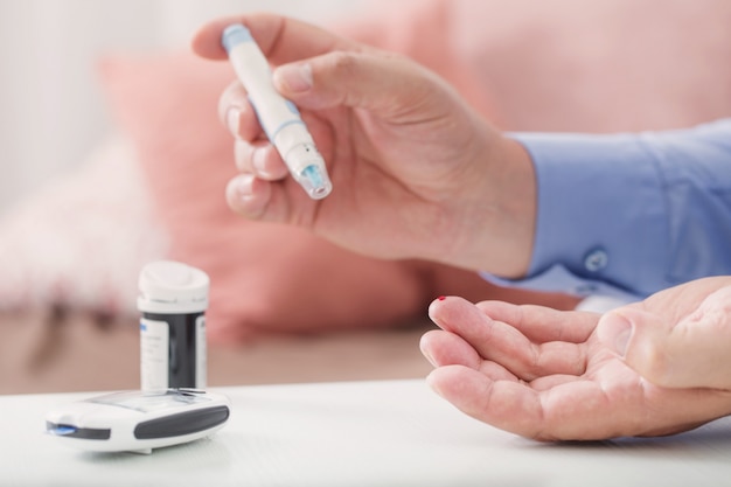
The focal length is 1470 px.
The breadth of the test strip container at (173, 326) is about 1 inch.
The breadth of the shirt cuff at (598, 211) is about 3 inches.
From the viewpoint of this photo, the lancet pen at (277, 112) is 27 inches away.
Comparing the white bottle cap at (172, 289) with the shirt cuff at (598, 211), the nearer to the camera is the white bottle cap.
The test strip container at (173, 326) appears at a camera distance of 26 inches.
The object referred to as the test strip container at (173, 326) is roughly 2 inches long.
